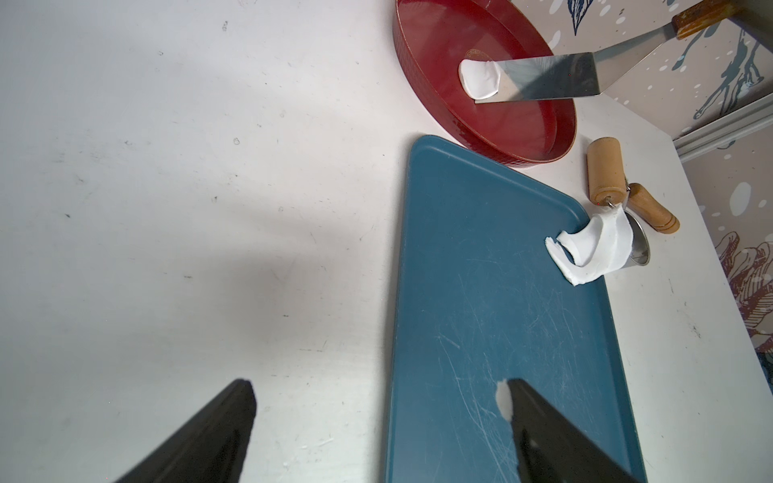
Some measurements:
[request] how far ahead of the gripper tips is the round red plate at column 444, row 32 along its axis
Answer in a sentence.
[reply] For the fingertips to be even with the round red plate, the arm must advance 38.2 centimetres.
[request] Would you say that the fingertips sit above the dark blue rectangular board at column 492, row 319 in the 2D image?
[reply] No.
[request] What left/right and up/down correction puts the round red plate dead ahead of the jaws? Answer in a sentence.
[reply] To face the round red plate head-on, the hand should translate 8.5 centimetres to the right and 15.2 centimetres up.
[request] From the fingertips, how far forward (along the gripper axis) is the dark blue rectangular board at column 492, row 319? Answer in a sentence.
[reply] In the gripper's forward direction, the gap from the tips to the dark blue rectangular board measures 12.3 centimetres.
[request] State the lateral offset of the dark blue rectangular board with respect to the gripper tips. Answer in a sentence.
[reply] For the fingers to line up with the dark blue rectangular board, the hand should shift 10.0 centimetres to the right.
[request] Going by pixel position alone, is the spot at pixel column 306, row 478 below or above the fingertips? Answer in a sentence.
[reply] The spot at pixel column 306, row 478 appears below the fingertips in the photo.
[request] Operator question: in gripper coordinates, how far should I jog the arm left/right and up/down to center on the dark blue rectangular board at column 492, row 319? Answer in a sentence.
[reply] Move the gripper 10.0 centimetres to the right and 8.4 centimetres down.
